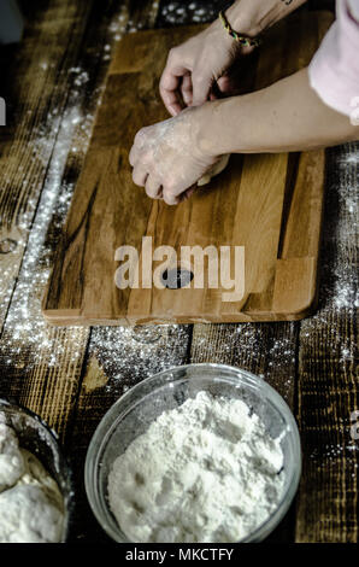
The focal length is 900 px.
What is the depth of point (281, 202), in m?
0.99
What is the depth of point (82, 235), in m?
1.04
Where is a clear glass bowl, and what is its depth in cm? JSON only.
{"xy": [174, 397], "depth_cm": 88.1}
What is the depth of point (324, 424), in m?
0.85
